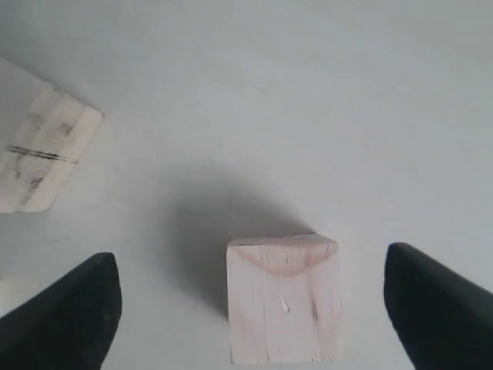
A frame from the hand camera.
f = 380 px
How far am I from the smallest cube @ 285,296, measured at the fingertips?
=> 0.091 m.
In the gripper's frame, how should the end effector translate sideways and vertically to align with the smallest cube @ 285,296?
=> Right: 0.020 m, down: 0.060 m.
